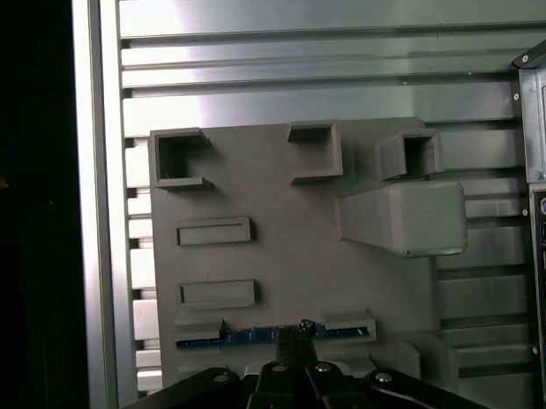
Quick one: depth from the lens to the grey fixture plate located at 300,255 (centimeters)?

~26.7cm

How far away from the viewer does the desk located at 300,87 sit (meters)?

~0.278m

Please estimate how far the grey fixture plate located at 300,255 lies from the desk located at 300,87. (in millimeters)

~132mm

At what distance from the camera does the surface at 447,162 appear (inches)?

~11.1in

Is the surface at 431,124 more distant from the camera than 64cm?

no

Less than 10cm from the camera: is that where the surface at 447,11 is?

no

